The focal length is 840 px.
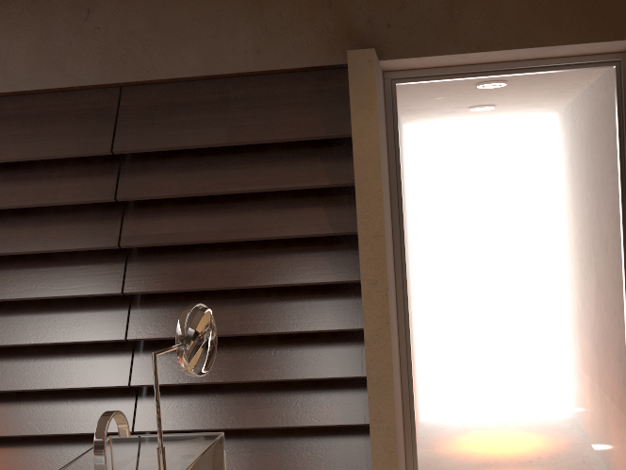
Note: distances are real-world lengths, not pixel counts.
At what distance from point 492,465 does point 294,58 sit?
1.90m

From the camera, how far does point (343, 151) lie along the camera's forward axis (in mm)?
3333

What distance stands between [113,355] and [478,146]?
5.78 feet

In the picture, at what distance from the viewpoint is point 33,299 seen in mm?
3568

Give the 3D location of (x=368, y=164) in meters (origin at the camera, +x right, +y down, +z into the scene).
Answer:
(0.20, -0.26, 3.08)

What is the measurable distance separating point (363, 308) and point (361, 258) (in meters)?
0.19

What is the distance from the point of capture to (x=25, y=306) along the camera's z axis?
11.7 ft

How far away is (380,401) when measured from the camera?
3088mm

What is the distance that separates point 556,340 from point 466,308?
404 mm

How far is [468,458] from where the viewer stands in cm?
357

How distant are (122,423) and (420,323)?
180 centimetres

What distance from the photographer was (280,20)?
3365 millimetres

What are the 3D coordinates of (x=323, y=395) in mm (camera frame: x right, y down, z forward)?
(44, 649, 3353)

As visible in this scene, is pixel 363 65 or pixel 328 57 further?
pixel 328 57

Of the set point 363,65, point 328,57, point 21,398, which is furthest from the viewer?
point 21,398

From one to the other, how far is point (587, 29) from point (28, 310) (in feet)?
8.28

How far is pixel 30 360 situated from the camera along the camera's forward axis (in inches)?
139

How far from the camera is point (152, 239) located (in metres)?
3.39

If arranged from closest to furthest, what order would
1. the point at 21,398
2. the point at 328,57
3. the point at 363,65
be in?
the point at 363,65, the point at 328,57, the point at 21,398

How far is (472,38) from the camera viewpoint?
325 centimetres

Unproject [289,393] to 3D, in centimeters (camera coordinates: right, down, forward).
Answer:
(-9, 64, 338)

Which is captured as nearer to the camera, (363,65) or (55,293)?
(363,65)
